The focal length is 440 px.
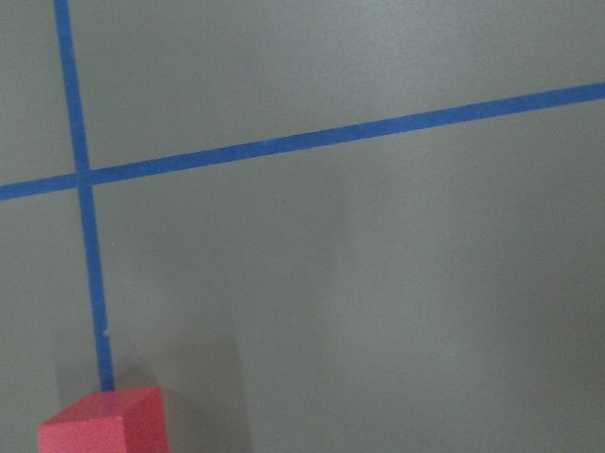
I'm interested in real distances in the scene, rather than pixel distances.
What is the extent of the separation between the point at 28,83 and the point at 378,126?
0.24m

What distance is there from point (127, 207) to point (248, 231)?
0.08 metres

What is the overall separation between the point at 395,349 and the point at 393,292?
3.6cm

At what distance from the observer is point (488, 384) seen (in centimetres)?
27.0

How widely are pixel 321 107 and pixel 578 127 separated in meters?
0.16

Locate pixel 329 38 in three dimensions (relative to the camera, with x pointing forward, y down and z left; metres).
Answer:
(0.283, -0.121, -0.017)

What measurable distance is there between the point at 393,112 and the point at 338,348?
0.508ft

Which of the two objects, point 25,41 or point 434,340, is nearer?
point 434,340

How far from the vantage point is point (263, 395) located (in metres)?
0.28

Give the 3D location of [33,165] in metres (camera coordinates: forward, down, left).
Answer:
(0.295, -0.040, 0.183)

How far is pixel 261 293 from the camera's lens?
0.28 metres

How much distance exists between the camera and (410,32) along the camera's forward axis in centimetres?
27.9

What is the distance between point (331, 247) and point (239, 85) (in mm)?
122

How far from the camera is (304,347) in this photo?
0.28m

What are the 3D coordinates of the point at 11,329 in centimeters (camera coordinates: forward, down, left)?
(29.4, 7.1, 19.7)

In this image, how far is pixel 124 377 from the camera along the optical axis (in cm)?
28.7

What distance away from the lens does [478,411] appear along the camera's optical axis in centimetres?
27.0

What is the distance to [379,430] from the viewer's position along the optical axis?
0.27m

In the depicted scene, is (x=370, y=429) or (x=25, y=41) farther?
(x=25, y=41)

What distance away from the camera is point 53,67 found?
0.30 m
